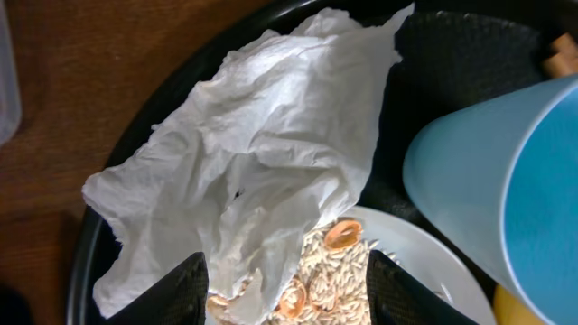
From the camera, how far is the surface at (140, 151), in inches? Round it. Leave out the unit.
5
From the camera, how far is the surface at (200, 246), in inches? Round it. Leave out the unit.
5
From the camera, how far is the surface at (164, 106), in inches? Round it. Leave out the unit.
5
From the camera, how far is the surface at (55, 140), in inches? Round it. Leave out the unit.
6
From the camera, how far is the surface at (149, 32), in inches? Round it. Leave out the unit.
6
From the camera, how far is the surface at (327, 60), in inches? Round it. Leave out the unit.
5
